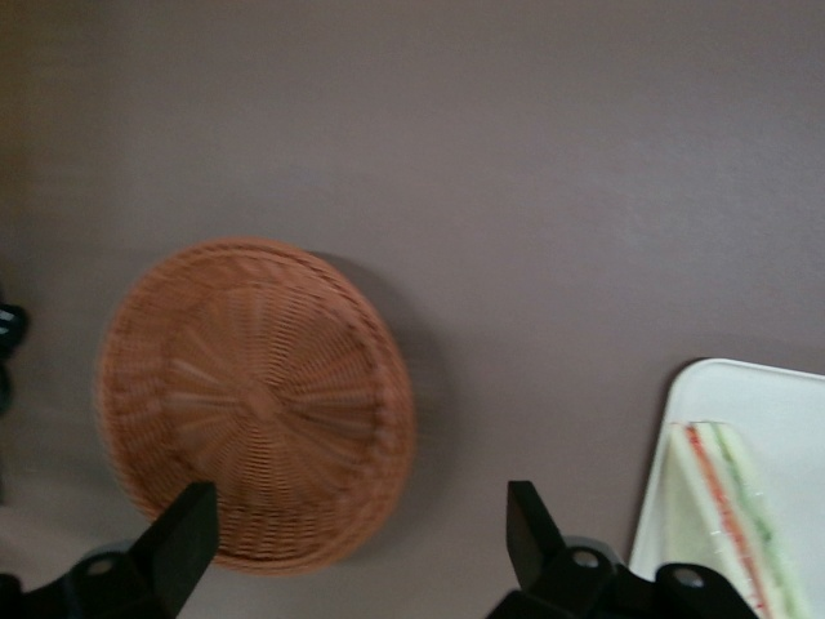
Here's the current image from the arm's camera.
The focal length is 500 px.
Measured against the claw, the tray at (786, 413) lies right.
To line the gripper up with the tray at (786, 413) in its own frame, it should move 299 mm right and 58 mm down.
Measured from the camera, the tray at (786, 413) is 382 mm away.
